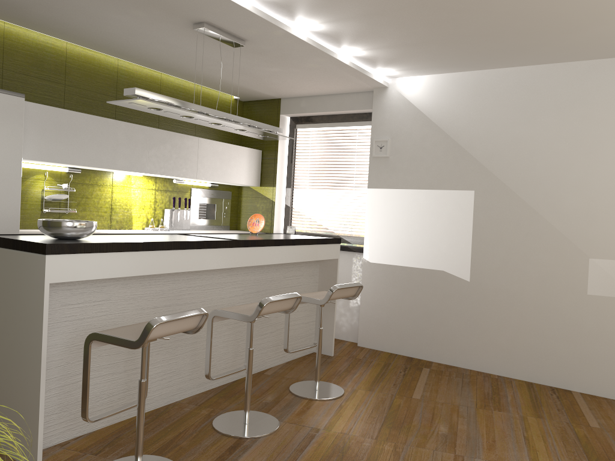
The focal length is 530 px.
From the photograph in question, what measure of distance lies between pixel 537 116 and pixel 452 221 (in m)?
1.17

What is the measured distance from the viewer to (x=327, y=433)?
3.30 m

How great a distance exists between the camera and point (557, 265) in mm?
4524

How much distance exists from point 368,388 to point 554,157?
8.19 feet

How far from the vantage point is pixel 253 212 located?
6443 millimetres

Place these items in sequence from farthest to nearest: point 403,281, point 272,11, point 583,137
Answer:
point 403,281
point 583,137
point 272,11

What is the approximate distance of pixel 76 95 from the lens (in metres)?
4.65

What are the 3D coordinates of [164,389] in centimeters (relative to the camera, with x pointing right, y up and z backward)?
(-96, -107, -359)

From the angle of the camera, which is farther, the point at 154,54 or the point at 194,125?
the point at 194,125

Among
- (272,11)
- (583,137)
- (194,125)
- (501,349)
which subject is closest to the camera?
(272,11)

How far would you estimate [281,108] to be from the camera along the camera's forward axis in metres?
6.22

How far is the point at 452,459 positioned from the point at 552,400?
62.5 inches

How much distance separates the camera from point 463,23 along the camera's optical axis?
3.75 m

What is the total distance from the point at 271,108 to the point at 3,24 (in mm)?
2914

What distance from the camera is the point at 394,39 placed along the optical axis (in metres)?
4.18

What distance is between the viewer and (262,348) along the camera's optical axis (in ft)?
14.7

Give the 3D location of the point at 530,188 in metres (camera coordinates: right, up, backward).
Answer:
(1.94, 0.37, -4.64)

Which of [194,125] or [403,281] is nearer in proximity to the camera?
[403,281]

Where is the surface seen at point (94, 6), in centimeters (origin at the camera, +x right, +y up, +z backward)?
(-144, 152, -361)

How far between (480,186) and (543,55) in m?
1.20

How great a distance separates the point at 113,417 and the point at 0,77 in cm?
275

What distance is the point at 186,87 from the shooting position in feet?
18.8

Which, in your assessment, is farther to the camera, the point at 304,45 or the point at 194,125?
the point at 194,125
